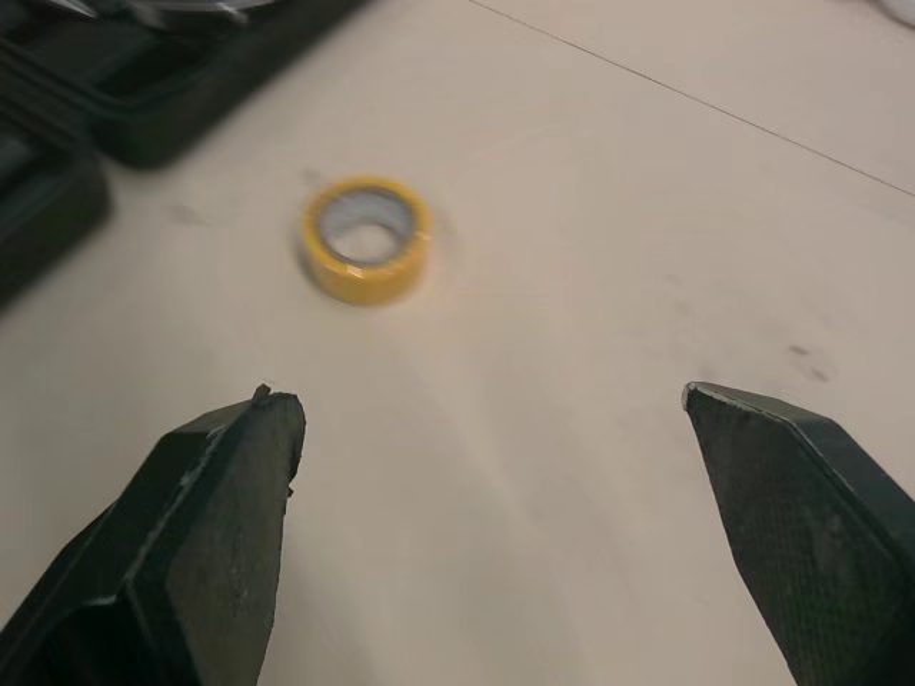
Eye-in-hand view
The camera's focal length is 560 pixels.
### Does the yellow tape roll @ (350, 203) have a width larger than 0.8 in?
Yes

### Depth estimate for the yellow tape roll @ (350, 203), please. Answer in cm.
Looking through the camera, the yellow tape roll @ (350, 203) is about 20.7 cm away.

